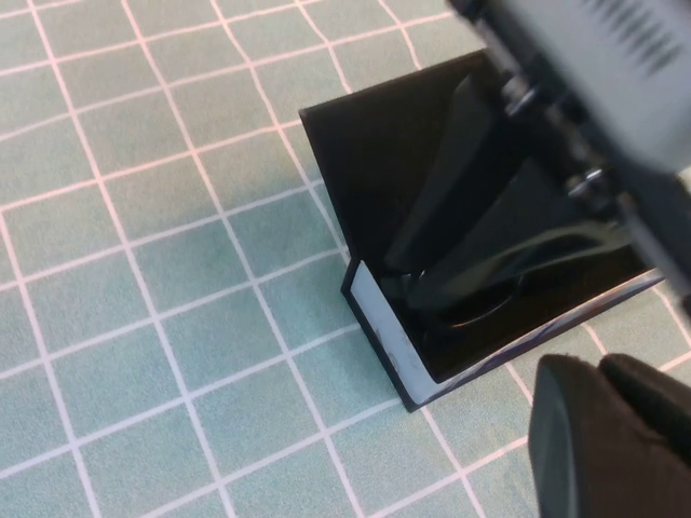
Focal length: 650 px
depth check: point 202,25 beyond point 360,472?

Yes.

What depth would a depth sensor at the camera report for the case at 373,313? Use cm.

28.5

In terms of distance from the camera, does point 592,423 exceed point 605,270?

No.

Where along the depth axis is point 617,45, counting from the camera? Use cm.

11.4

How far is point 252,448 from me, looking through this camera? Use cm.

27.9

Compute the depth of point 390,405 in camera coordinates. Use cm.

29.4

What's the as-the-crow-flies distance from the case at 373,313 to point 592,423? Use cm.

19.8

